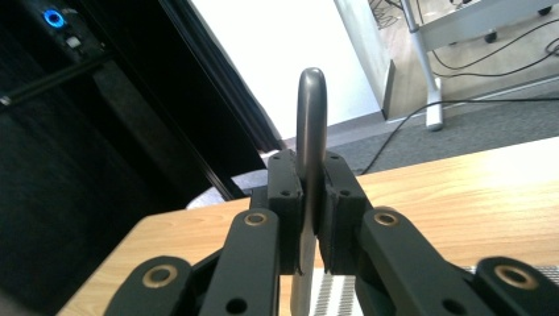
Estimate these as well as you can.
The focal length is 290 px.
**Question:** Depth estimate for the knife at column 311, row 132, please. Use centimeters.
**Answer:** 8.4 centimeters.

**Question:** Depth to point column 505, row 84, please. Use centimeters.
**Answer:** 135.8 centimeters.

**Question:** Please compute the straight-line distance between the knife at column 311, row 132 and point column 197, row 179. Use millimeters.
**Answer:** 1654 millimeters.

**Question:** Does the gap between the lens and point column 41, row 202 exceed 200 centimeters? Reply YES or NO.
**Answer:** NO.

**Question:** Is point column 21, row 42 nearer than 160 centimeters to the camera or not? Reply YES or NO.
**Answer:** YES.

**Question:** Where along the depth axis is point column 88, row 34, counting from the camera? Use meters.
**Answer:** 1.290 meters.

